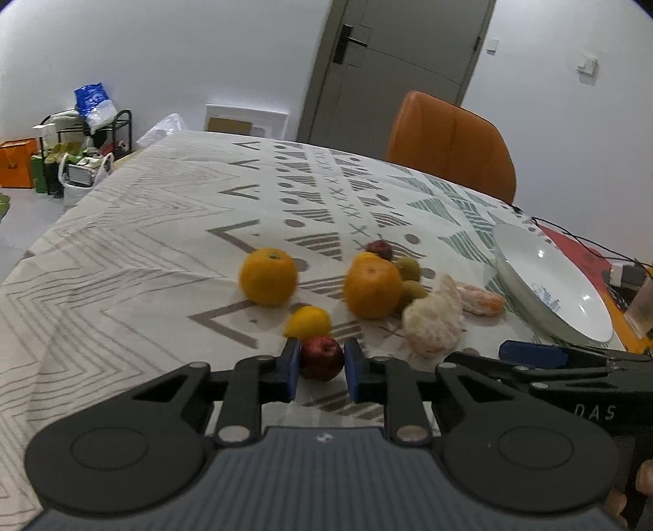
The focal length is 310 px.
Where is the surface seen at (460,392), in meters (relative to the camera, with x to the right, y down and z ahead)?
(0.038, 0.034, 0.075)

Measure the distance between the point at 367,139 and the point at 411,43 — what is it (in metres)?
0.658

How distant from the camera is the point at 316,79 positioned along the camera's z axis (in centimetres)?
140.7

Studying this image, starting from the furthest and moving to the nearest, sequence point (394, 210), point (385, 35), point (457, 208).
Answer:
point (385, 35), point (457, 208), point (394, 210)

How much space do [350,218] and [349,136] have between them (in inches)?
60.04

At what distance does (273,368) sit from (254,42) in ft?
5.632

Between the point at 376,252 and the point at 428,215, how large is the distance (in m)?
0.168

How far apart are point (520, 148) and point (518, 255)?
112.9 centimetres

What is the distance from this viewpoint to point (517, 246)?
355mm

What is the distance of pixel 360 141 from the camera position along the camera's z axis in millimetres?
1660

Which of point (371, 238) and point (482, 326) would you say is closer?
point (482, 326)

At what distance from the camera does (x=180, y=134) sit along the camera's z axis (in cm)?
43.2

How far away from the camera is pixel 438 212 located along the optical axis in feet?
1.316

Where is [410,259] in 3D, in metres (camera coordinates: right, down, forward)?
(0.073, -0.012, 0.248)

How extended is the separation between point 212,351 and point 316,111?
1.660 meters

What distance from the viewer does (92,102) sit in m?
1.108

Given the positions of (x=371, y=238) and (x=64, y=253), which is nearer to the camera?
(x=64, y=253)

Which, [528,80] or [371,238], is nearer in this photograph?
[371,238]

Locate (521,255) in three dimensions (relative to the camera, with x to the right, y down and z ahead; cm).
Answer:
(27.3, -2.5, 35.5)

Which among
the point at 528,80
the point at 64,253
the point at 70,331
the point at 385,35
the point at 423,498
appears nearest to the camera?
the point at 423,498

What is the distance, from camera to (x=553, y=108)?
86.9cm

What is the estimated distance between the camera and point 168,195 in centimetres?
27.4

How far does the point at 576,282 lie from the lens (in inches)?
12.85
